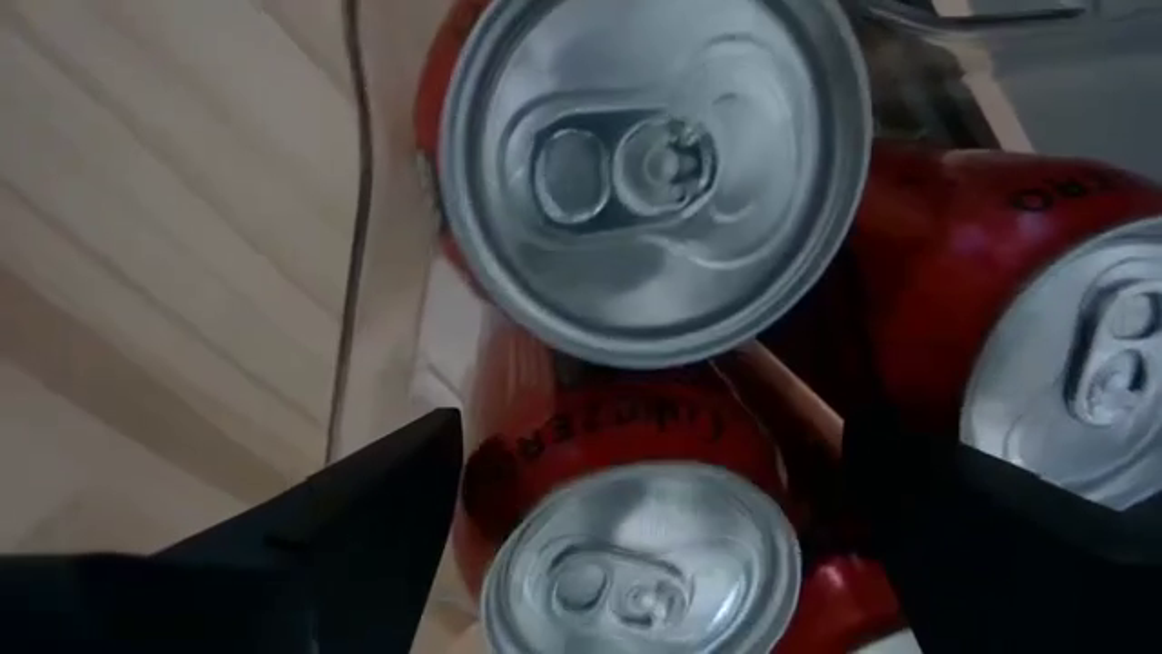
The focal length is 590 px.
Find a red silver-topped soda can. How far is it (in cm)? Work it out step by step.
Position in the image: (650, 153)
Edges: (438, 184), (861, 184)
Size in the image = 861 - 438 = 423 px
Real size ~ 5.5 cm
Distance from the camera = focal length * real size / size in the image = 590 * 5.5 / 423 = 7.7 cm
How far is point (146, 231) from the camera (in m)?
0.19
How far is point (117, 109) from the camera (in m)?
0.17
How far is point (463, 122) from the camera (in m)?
0.07
